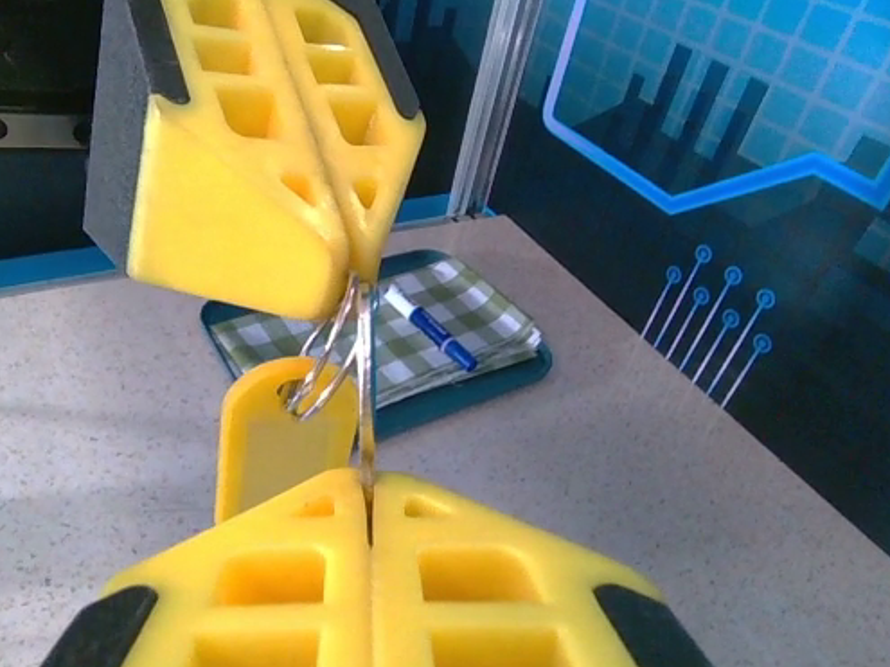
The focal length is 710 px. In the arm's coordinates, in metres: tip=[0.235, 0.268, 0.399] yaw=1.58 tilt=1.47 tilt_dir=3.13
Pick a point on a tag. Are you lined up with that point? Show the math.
Tag: at (270, 448)
Where the gripper would land if lowered vertically: below the picture
Gap right in the picture ≈ -0.014 m
Gap up in the picture ≈ 0.018 m
Picture right, in the arm's axes = (cos(yaw), sin(yaw)) = (cos(1.58), sin(1.58)) = (-0.009, 1.000)
Picture up, in the arm's axes = (-sin(yaw), cos(yaw)) = (-1.000, -0.009)
Move = gap right * picture right + gap up * picture up = -0.014 * (-0.009, 1.000) + 0.018 * (-1.000, -0.009) = (-0.018, -0.014) m
New position = tip + move = (0.235, 0.268) + (-0.018, -0.014) = (0.217, 0.254) m
Length of the move = sqrt((-0.018)^2 + (-0.014)^2) = 0.023 m
Lined up (within 0.02 m)? 0.023 >= 0.02, so no
